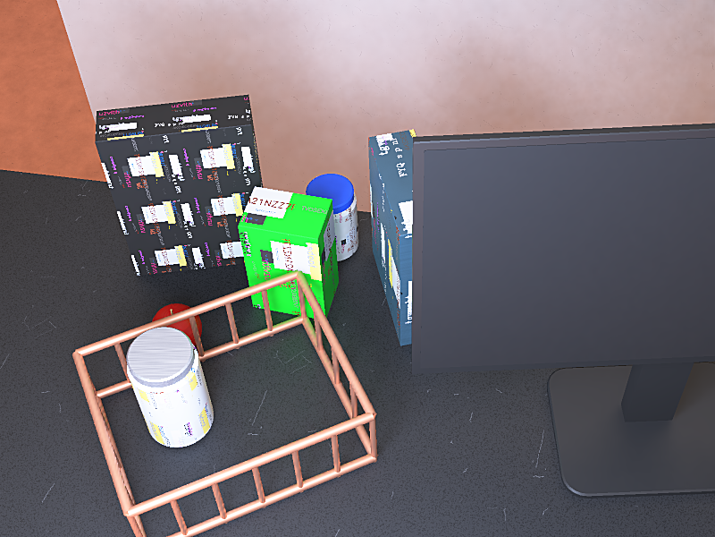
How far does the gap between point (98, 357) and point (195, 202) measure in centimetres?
23.0

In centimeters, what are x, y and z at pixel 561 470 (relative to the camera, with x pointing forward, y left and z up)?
(119.9, -23.1, -22.8)

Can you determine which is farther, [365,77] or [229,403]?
[365,77]

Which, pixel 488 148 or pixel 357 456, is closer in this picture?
pixel 488 148

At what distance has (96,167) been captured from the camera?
242.5cm

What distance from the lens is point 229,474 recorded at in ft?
3.632

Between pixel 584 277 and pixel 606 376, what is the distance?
0.309 meters

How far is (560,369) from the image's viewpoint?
1.282 metres

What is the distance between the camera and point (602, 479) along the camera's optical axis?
1189 millimetres

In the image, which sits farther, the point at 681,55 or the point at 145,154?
the point at 681,55

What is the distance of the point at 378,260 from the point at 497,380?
0.224 m

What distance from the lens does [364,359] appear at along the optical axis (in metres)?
1.313

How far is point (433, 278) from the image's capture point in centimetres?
99.6

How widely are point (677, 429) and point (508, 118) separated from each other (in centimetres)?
69.4

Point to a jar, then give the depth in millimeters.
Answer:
(170, 387), 1147 millimeters

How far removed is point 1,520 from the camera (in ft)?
3.922

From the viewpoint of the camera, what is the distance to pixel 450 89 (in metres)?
1.727

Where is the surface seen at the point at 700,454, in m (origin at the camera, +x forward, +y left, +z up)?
(1.204, -0.389, -0.211)
